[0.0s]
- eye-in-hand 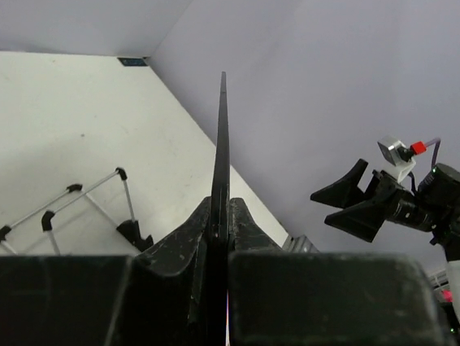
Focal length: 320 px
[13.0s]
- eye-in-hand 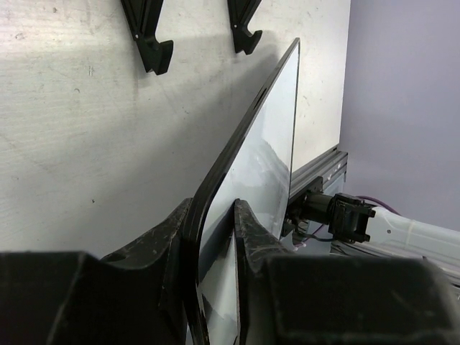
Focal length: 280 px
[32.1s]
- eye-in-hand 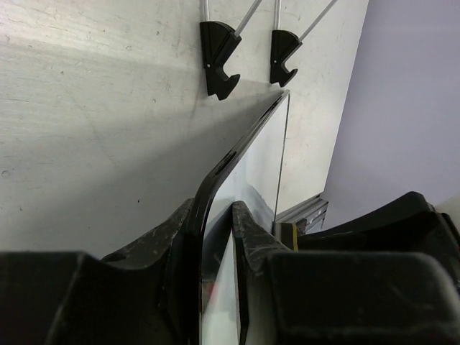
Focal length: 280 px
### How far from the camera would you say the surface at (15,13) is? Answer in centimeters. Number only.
15.7

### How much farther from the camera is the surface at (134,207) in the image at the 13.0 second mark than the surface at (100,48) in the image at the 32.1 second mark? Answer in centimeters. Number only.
8.4

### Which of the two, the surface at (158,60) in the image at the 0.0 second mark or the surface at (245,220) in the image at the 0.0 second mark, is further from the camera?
surface at (158,60) in the image at the 0.0 second mark

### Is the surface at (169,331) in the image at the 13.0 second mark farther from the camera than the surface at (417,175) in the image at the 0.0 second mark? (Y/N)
N

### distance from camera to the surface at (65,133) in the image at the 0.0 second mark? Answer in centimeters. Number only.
60.6

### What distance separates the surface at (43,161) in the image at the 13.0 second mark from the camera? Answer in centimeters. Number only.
21.2

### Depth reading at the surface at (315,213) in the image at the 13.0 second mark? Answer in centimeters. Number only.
58.9

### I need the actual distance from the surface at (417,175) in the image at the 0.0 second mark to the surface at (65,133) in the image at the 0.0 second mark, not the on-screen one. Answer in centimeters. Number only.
81.7

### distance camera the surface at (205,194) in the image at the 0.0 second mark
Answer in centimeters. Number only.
79.1

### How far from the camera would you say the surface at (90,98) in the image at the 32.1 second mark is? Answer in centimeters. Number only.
20.4

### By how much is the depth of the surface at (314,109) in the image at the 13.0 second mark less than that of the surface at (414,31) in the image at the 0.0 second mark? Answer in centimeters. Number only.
12.9

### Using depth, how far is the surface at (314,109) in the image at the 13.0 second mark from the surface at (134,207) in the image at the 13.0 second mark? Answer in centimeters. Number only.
44.2

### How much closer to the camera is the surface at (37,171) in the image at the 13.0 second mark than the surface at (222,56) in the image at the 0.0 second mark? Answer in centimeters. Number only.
71.2

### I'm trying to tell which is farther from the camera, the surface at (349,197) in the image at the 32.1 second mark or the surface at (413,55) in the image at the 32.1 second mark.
surface at (349,197) in the image at the 32.1 second mark

